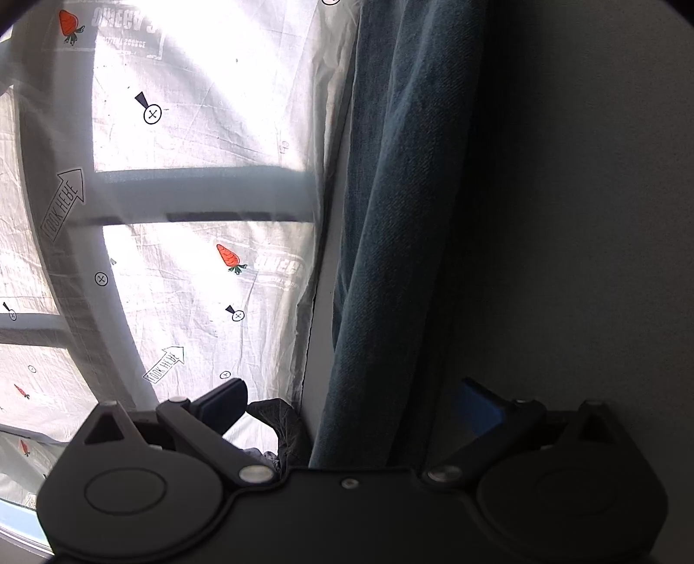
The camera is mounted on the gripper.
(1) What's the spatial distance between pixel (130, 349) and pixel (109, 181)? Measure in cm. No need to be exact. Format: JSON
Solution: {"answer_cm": 36}
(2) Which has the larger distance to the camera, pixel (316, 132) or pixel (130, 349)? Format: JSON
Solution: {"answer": "pixel (130, 349)"}
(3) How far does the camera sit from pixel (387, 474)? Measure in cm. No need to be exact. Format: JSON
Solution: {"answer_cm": 6}
